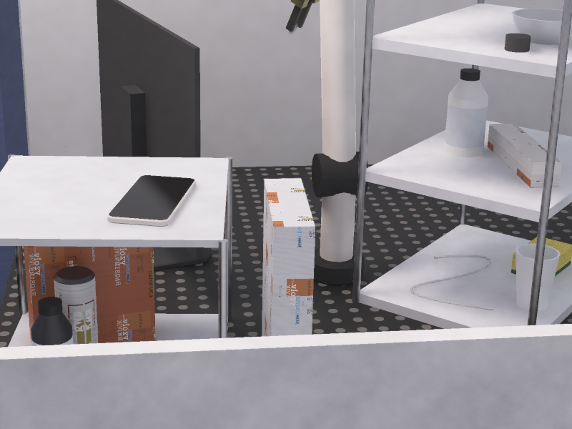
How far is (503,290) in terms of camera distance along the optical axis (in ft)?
5.538

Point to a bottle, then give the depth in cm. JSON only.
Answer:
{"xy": [466, 116], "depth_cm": 164.6}

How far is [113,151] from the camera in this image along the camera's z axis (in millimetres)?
1982

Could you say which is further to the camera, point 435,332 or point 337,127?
point 337,127

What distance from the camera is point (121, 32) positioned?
1.826m

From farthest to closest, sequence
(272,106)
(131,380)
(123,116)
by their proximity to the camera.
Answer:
(272,106) > (123,116) > (131,380)

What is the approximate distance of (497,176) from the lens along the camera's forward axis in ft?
5.206

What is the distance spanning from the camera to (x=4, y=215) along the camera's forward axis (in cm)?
129.0

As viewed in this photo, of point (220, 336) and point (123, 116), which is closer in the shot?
point (220, 336)

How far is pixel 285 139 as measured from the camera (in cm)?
227.2

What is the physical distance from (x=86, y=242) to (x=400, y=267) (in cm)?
68.0

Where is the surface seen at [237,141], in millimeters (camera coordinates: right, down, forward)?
(-103, -154, 2259)

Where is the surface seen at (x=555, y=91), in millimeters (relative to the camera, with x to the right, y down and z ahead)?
(347, -159, 1385)

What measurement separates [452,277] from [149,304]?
1.684 ft

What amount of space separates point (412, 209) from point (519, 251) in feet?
1.483

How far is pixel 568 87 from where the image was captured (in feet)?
7.587

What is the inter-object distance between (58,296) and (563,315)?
2.463ft

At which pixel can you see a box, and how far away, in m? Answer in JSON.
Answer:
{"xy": [287, 259], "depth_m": 1.279}

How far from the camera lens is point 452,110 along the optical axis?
165.7cm
